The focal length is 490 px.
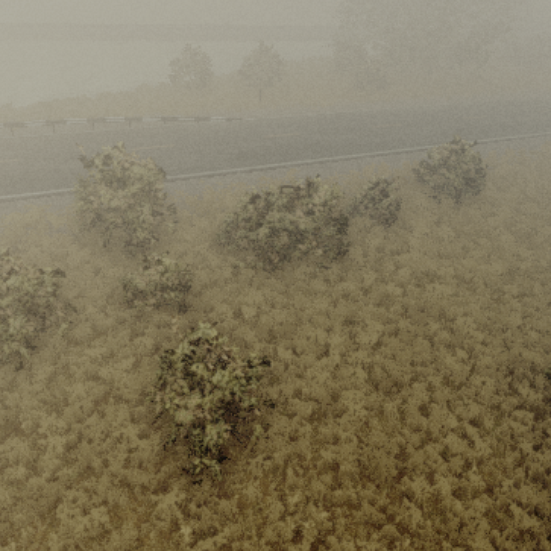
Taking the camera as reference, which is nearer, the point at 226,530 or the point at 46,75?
the point at 226,530

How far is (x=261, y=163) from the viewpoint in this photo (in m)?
24.8

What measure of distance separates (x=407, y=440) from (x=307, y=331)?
4.22 m

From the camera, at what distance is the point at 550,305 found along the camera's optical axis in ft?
55.3

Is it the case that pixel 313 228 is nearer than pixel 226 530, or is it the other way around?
pixel 226 530

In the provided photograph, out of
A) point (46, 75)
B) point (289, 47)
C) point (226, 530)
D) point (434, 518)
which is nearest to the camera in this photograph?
point (226, 530)

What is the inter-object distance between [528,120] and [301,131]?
56.5 ft

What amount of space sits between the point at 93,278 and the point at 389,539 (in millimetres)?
11973

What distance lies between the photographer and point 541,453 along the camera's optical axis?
12.1m

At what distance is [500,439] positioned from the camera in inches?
494

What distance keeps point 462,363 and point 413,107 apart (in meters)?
25.8

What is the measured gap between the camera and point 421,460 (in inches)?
455

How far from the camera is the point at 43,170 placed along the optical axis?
22.8 metres

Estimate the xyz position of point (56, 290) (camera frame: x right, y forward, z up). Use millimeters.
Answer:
(-6364, 14818, -343)

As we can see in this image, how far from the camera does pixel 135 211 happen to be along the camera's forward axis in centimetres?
1712

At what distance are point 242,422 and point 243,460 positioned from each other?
32.5 inches

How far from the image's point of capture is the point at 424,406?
13296mm

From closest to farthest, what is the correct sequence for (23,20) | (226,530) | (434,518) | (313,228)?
(226,530) < (434,518) < (313,228) < (23,20)

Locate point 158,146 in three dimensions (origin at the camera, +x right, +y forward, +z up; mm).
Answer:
(-6184, 25695, 7000)

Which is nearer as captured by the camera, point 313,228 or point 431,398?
point 431,398

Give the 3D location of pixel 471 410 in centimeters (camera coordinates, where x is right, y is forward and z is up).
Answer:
(501, 1255, -336)
